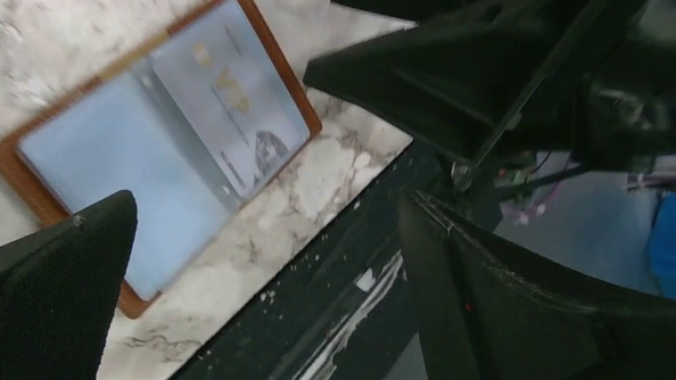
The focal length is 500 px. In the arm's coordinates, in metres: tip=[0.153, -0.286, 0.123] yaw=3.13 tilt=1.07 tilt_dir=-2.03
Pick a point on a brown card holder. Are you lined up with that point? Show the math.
Brown card holder: at (9, 164)
Spot straight below the gripper: (123, 184)
Gap right in the image ≈ -0.050 m
Gap up in the image ≈ 0.010 m
Image right, in the arm's axes = (cos(yaw), sin(yaw)) = (cos(3.13), sin(3.13)) = (-1.000, 0.012)
Image up, in the arm's axes = (-sin(yaw), cos(yaw)) = (-0.012, -1.000)
Move = gap right × image right + gap up × image up = -0.050 × (-1.000, 0.012) + 0.010 × (-0.012, -1.000) = (0.050, -0.011) m
Target = tip + move = (0.153, -0.286) + (0.050, -0.011) = (0.203, -0.297) m
Distance to move = √(0.050² + (-0.011)²) = 0.051 m
Lined up (within 0.02 m)? 0.051 ≥ 0.02, so no
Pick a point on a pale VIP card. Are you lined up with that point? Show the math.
Pale VIP card: at (213, 67)
Spot straight below the gripper: (123, 184)
Gap right in the image ≈ 0.042 m
Gap up in the image ≈ 0.060 m
Image right, in the arm's axes = (cos(yaw), sin(yaw)) = (cos(3.13), sin(3.13)) = (-1.000, 0.012)
Image up, in the arm's axes = (-sin(yaw), cos(yaw)) = (-0.012, -1.000)
Move = gap right × image right + gap up × image up = 0.042 × (-1.000, 0.012) + 0.060 × (-0.012, -1.000) = (-0.043, -0.059) m
Target = tip + move = (0.153, -0.286) + (-0.043, -0.059) = (0.110, -0.345) m
Distance to move = √((-0.043)² + (-0.059)²) = 0.073 m
Lined up (within 0.02 m)? 0.073 ≥ 0.02, so no
